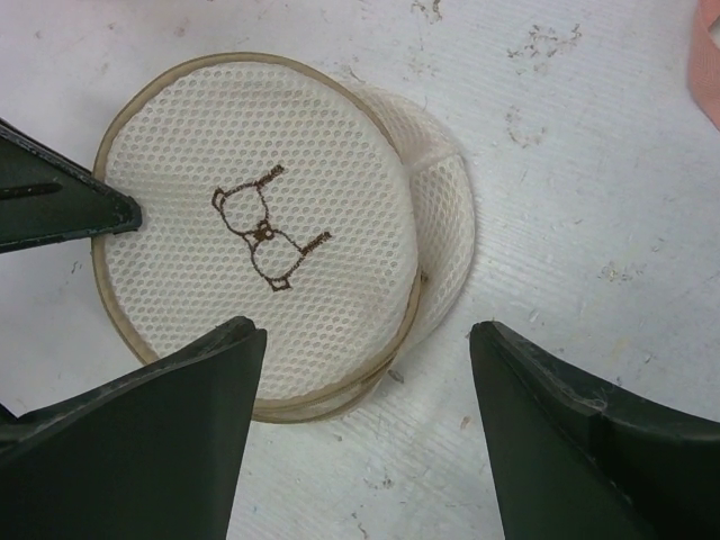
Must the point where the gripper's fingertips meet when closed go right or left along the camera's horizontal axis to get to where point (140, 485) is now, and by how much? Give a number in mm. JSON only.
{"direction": "left", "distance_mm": 35}

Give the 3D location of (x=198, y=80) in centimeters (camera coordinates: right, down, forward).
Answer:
(-7.2, -8.5, 22.0)

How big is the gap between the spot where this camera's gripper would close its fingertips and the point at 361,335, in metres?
0.071

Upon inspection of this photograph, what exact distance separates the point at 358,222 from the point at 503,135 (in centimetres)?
9.8

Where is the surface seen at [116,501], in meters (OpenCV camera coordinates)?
(-0.034, 0.032, 0.069)

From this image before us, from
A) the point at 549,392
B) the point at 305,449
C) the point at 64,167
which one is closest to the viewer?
the point at 549,392

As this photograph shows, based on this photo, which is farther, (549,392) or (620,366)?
(620,366)

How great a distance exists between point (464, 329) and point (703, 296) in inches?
4.34

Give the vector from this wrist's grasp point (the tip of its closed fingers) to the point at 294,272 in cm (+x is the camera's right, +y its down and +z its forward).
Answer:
(-3.2, -1.7, 7.7)

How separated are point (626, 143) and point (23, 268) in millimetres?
395

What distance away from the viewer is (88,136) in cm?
35.0

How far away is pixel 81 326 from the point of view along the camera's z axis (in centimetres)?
32.9

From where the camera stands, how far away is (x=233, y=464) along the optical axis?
125 millimetres

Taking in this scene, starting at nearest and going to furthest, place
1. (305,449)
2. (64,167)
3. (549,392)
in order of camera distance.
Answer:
(549,392)
(64,167)
(305,449)

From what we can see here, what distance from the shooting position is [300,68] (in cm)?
22.1

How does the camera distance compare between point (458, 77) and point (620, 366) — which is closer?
point (620, 366)

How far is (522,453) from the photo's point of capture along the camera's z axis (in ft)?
0.336

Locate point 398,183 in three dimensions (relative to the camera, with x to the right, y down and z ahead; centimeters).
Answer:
(1.8, -3.9, 22.2)

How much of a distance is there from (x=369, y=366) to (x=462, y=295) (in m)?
0.066

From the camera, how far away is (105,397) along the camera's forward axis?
85 mm

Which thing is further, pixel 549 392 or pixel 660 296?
pixel 660 296

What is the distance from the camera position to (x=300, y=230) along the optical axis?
224 millimetres

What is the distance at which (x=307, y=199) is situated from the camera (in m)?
0.222

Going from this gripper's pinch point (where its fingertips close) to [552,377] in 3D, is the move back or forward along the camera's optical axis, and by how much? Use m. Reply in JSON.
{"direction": "back", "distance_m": 0.055}

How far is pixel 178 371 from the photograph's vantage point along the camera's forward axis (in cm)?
9.8

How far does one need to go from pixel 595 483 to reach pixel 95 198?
228 millimetres

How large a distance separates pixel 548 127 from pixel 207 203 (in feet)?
0.573
